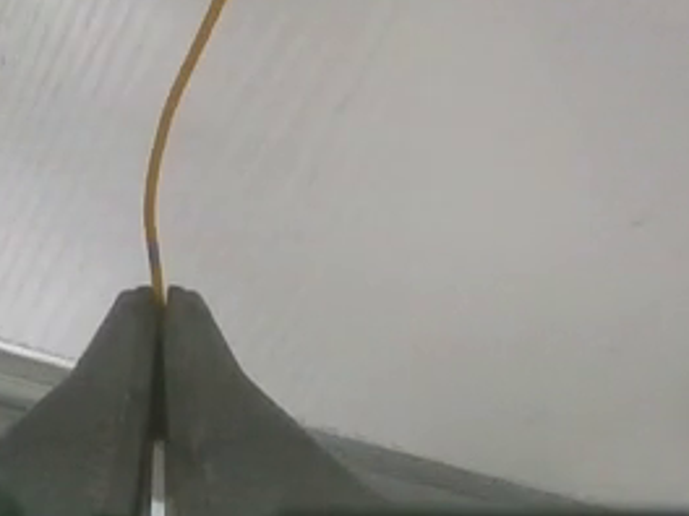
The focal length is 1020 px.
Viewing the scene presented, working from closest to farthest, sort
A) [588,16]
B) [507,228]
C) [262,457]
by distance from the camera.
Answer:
[262,457], [588,16], [507,228]

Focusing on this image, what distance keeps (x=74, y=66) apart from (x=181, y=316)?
90 millimetres

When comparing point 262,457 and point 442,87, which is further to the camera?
point 442,87

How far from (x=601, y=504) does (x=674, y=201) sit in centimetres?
11.0

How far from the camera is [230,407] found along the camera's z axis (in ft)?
0.314

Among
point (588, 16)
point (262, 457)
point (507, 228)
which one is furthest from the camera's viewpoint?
point (507, 228)

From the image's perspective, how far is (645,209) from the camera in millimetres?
250

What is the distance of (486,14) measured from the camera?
207 millimetres

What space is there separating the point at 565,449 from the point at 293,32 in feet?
0.513

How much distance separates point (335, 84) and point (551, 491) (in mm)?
150

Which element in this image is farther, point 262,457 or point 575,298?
point 575,298

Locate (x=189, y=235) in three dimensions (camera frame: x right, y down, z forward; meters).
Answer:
(-0.035, -0.005, 0.227)

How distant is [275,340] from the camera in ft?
0.829

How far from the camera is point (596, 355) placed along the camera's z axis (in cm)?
28.0

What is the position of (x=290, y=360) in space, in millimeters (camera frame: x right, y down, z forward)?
(-14, 25, 258)

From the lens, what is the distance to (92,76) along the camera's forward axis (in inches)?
7.76

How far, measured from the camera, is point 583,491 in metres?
0.312

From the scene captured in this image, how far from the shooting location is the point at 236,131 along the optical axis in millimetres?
212

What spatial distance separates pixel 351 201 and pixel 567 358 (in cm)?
8.3

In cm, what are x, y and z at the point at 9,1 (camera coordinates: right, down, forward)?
(-6.4, -4.9, 18.3)

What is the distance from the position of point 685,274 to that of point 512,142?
6.7 cm

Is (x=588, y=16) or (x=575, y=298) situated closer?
(x=588, y=16)

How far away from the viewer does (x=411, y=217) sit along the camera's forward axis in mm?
237
